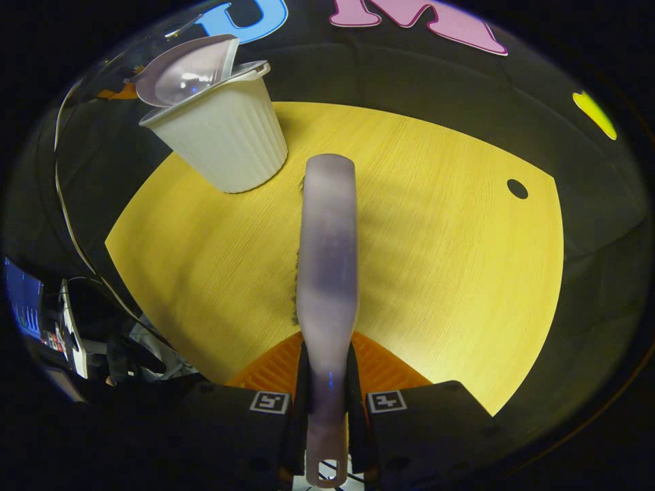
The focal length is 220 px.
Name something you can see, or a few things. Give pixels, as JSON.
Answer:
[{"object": "dustpan", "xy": [185, 65]}, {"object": "small lilac-backed broom", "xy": [327, 259]}]

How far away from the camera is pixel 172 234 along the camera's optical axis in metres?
0.253

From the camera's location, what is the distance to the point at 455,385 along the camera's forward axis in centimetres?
6.1

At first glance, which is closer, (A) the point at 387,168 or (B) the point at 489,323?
(B) the point at 489,323

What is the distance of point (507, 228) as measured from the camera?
187mm

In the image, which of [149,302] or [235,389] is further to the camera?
[149,302]

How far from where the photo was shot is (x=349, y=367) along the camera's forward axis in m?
0.097

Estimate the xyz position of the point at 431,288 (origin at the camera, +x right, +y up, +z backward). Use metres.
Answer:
(0.095, -0.044, -0.178)

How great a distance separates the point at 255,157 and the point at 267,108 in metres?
0.068

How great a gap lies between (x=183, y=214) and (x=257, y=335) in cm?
22.3

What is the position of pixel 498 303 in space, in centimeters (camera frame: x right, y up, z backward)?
(16.8, -6.2, -15.7)

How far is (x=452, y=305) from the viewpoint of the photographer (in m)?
0.168

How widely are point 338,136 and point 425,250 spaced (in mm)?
219

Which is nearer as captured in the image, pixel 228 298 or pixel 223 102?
pixel 223 102

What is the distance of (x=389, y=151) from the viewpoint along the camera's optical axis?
0.834 ft

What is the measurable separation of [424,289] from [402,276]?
2.4 centimetres

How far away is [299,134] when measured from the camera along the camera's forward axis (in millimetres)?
295

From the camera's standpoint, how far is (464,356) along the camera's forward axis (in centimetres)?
14.5
